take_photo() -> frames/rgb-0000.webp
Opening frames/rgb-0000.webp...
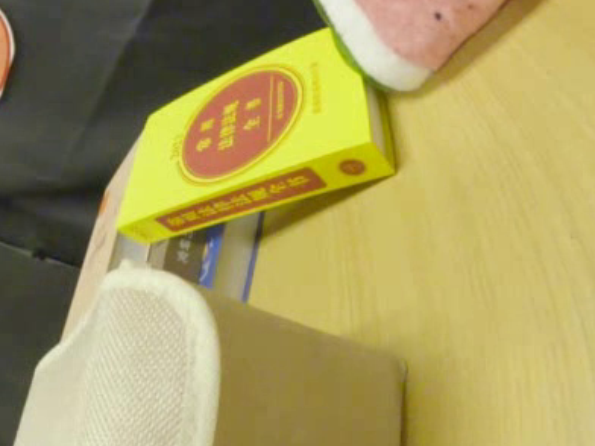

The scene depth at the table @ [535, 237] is twenty-three centimetres.
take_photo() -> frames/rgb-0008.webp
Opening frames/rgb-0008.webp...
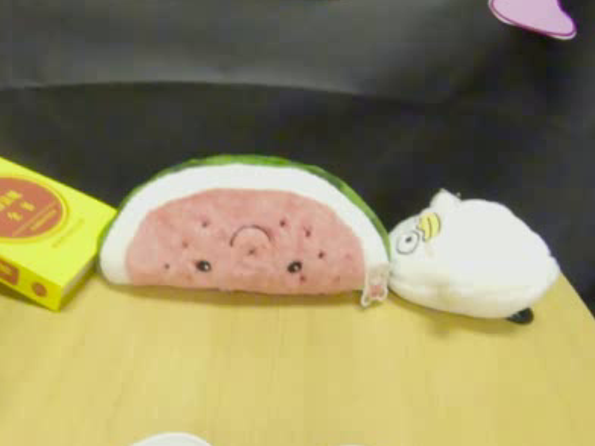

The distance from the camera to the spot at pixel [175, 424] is thirty-two centimetres.
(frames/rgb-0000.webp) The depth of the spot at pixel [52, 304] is ninety-one centimetres.
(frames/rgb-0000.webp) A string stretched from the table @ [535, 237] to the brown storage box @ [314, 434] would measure sixteen centimetres.
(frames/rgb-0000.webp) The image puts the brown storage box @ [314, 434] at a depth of seventeen centimetres.
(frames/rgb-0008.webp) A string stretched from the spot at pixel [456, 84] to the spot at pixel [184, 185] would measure fifty-one centimetres.
